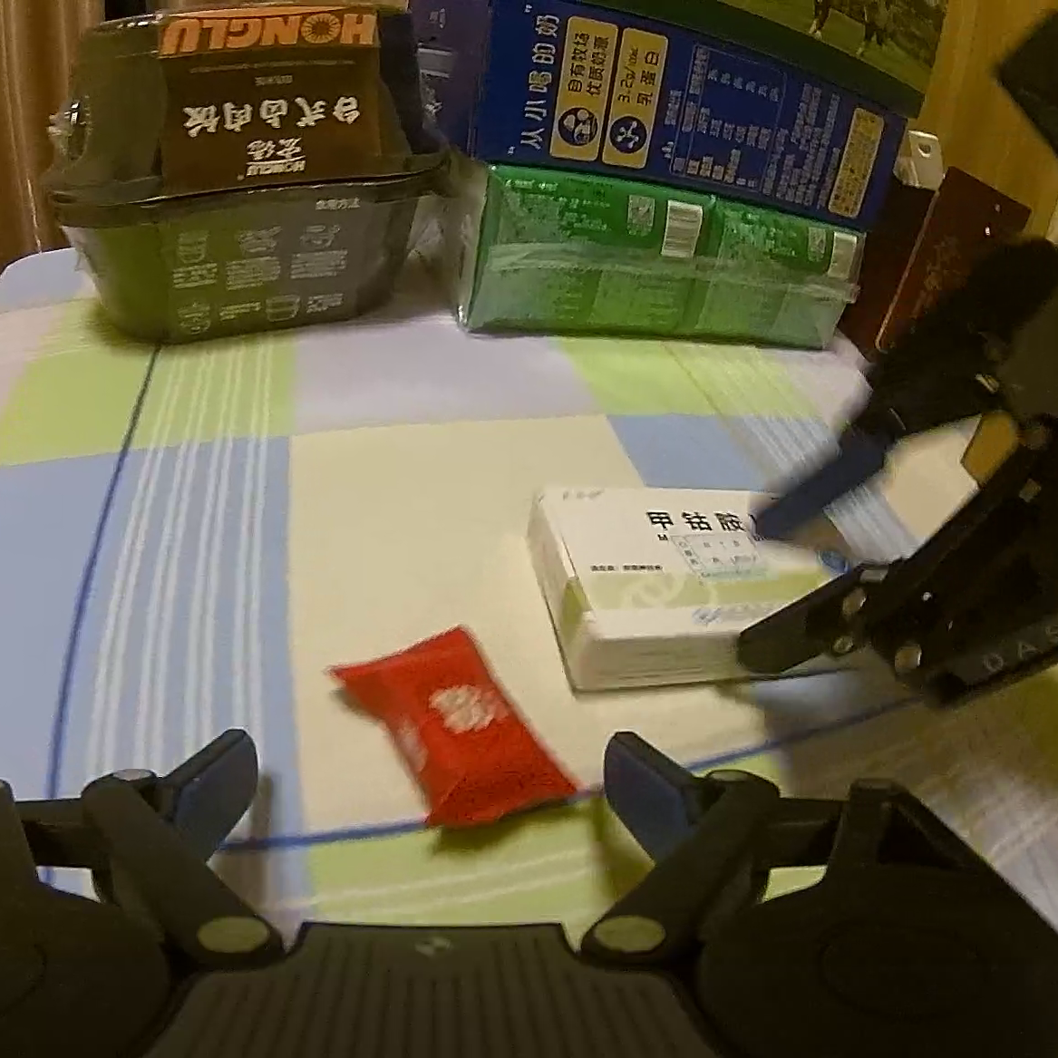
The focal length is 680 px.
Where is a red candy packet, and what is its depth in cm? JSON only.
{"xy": [462, 738], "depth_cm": 16.0}
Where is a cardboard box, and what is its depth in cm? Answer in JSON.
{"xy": [583, 88], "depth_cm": 25.9}
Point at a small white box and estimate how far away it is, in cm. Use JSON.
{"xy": [654, 578], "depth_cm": 20.3}
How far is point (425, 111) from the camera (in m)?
0.280
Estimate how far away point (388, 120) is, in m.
0.266
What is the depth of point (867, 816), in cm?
7.6
